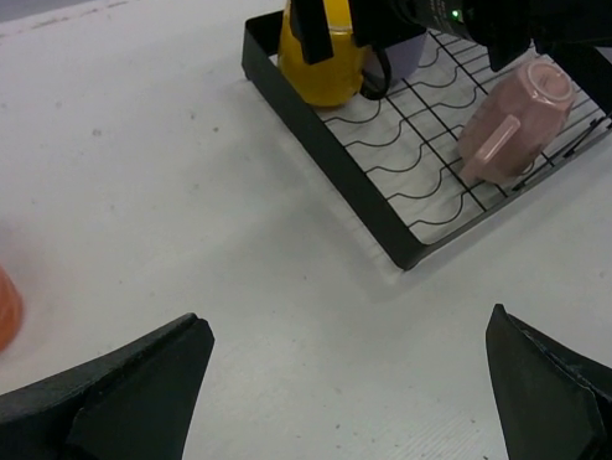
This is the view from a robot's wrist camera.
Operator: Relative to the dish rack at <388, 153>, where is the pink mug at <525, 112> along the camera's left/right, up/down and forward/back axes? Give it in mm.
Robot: 124 mm to the right, then 19 mm up, then 83 mm back.
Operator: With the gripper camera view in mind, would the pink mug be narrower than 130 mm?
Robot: Yes.
